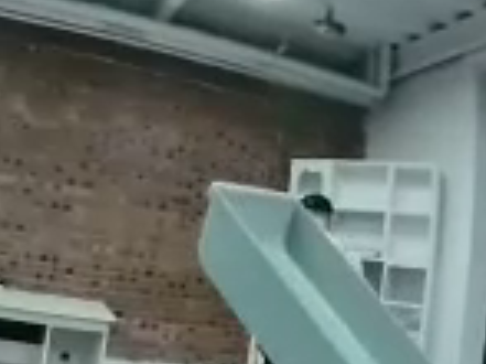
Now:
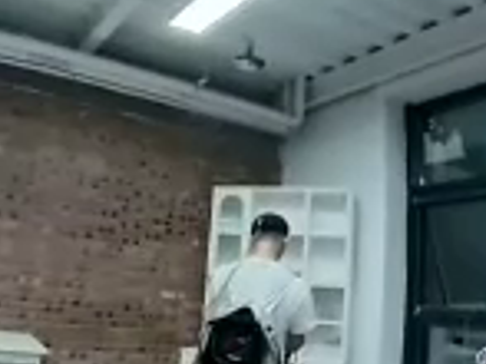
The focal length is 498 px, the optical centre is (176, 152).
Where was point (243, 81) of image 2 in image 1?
[323, 48]
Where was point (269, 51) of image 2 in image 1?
[350, 16]
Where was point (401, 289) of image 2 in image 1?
out of view
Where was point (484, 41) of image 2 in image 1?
out of view
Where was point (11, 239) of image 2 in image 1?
[85, 208]
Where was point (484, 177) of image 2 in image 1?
out of view
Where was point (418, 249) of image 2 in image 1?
out of view
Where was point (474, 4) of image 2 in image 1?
out of view
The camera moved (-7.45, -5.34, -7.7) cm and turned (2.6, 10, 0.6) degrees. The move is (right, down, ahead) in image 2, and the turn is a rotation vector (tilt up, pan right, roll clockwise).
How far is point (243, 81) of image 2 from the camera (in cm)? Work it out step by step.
In image 1: (323, 48)
Lens distortion: too large to triangulate
Depth: about 427.2 cm
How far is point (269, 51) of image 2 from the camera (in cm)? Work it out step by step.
In image 1: (350, 16)
Lens distortion: too large to triangulate
Depth: about 372.5 cm
